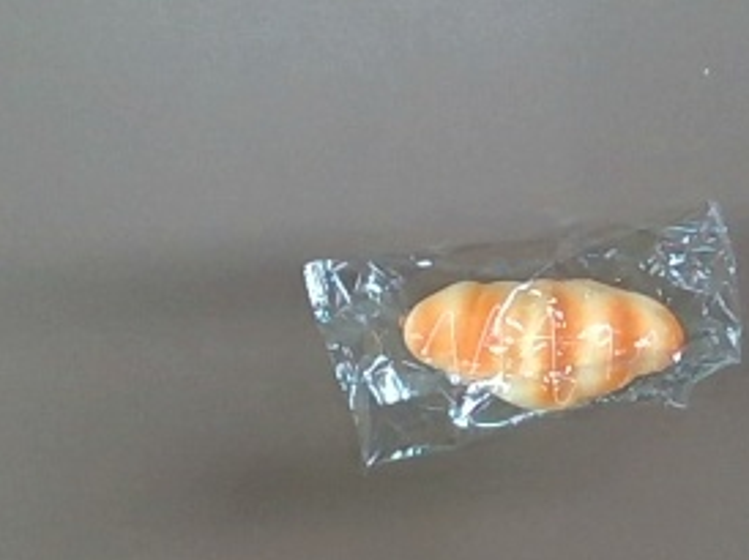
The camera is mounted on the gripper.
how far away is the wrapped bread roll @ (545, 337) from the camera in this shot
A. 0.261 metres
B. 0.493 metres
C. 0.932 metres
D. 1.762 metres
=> B
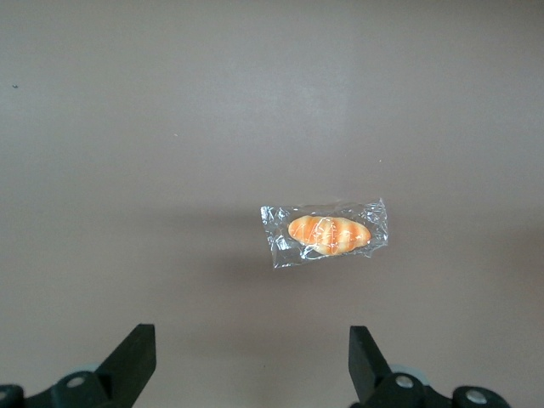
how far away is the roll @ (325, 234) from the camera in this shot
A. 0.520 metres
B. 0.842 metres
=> A
